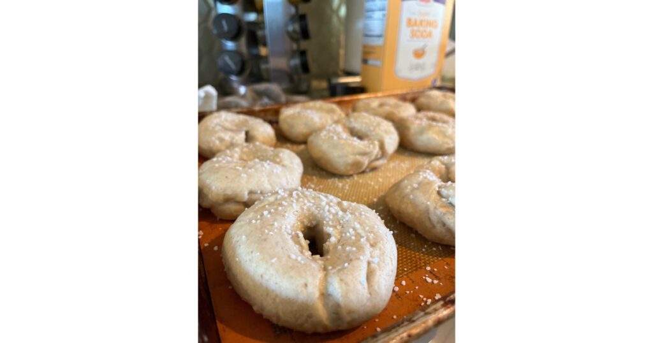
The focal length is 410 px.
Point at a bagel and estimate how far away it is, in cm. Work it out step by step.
Position in the image: (305, 272)
Endpoints: (223, 243), (395, 276)
Size in the image = sqrt((395 - 223)^2 + (276 - 243)^2) = 175 px
Real size: about 9.5 cm
Distance from the camera = focal length * real size / size in the image = 410 * 9.5 / 175 = 22.3 cm
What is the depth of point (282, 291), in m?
0.209
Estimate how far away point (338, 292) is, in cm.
20.7
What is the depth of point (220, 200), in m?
0.296
